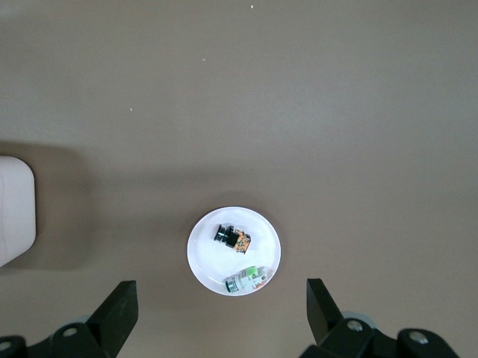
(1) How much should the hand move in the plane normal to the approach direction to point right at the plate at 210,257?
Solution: 47 mm left, 146 mm down
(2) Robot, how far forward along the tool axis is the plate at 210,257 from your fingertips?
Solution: 409 mm
